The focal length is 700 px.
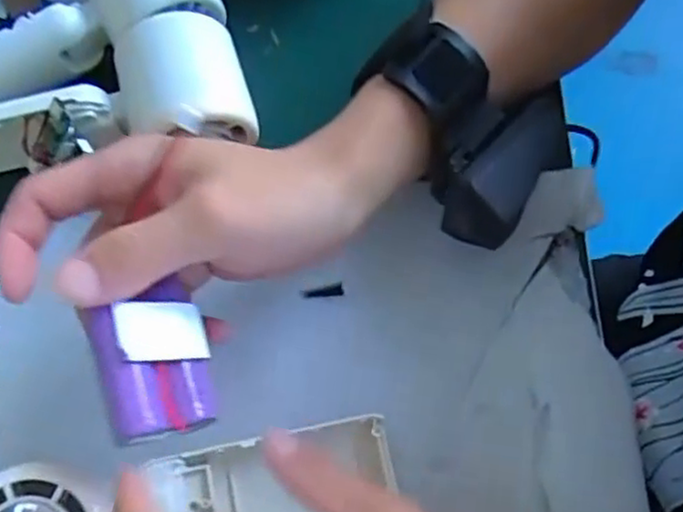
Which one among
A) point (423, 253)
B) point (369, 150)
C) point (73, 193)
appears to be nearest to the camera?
point (73, 193)

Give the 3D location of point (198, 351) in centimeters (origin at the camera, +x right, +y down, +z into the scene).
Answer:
(-4.9, 3.3, 23.7)

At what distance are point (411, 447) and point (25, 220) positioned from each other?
0.585 feet

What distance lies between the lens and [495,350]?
315 millimetres

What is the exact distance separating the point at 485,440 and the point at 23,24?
27.6cm

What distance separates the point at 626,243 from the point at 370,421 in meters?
0.347

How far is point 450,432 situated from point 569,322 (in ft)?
0.244

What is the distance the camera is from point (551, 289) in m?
0.321

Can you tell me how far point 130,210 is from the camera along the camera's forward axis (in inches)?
9.80

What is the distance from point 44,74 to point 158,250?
158 mm

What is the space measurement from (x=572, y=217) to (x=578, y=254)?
18 millimetres

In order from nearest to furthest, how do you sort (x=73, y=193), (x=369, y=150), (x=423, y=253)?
(x=73, y=193) < (x=369, y=150) < (x=423, y=253)

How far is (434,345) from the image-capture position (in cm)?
31.8

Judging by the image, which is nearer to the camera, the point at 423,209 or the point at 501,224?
the point at 501,224

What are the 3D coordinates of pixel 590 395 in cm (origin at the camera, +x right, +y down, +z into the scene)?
(11.1, 6.2, 31.0)

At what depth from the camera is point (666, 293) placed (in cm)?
36.2

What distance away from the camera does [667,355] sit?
1.170 feet

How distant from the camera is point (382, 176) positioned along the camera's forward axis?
27.3cm

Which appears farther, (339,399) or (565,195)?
(565,195)

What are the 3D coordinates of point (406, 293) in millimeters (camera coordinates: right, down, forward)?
(30, 18, 328)

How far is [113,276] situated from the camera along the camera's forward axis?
222 mm

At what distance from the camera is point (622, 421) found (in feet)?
1.014

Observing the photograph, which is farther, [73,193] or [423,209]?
[423,209]
